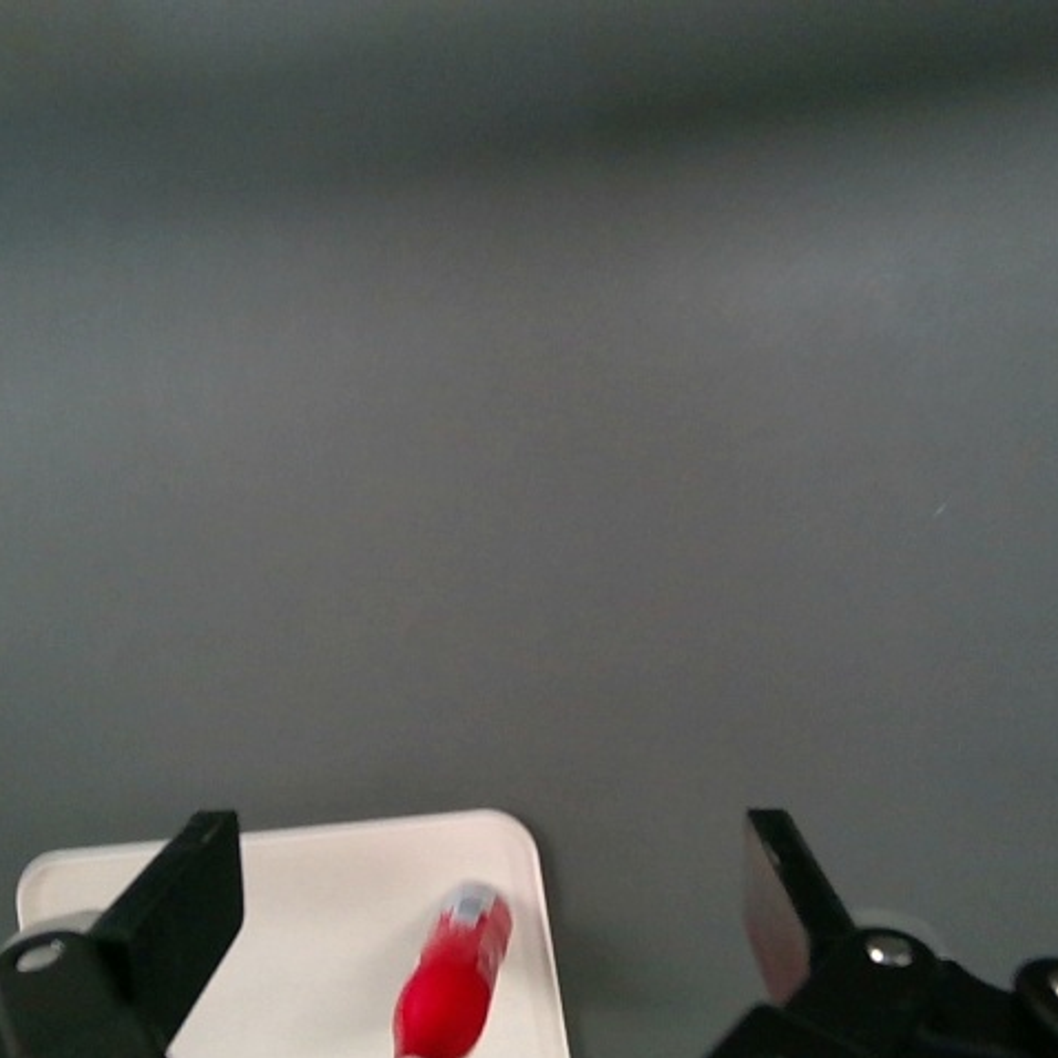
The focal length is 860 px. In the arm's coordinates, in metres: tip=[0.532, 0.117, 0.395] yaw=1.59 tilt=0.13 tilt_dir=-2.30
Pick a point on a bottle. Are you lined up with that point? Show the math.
Bottle: pixel (450, 988)
Spot straight below the gripper: (586, 587)
Gap right in the picture ≈ -0.076 m
Gap up in the picture ≈ -0.217 m
Picture right, in the arm's axes = (cos(yaw), sin(yaw)) = (cos(1.59), sin(1.59)) = (-0.019, 1.000)
Picture up, in the arm's axes = (-sin(yaw), cos(yaw)) = (-1.000, -0.019)
Move = gap right × picture right + gap up × picture up = -0.076 × (-0.019, 1.000) + (-0.217) × (-1.000, -0.019) = (0.218, -0.072) m
Goal = tip + move = (0.532, 0.117) + (0.218, -0.072) = (0.750, 0.045) m
Distance to move = √(0.218² + (-0.072)²) = 0.230 m
Lined up (within 0.02 m)? 0.230 ≥ 0.02, so no
